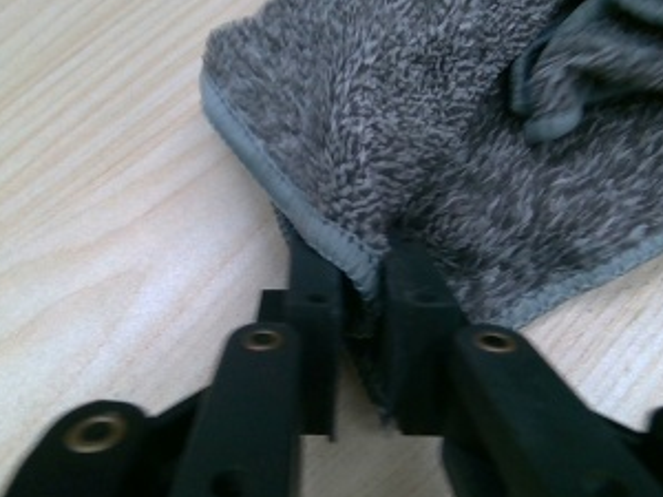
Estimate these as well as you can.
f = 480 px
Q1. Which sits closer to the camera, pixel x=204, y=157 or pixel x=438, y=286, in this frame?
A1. Pixel x=438, y=286 is the nearer one.

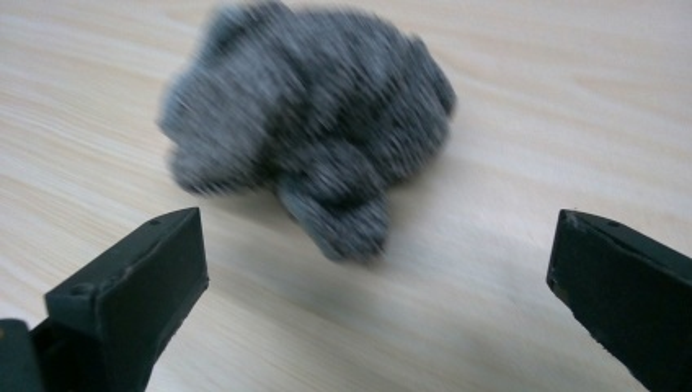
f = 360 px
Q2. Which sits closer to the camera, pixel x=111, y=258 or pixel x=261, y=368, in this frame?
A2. Pixel x=111, y=258 is the nearer one.

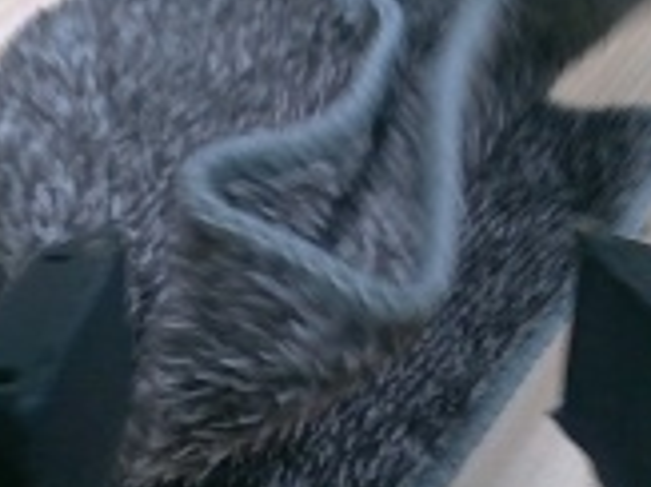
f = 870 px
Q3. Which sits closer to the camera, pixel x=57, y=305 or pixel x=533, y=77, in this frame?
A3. Pixel x=57, y=305 is the nearer one.

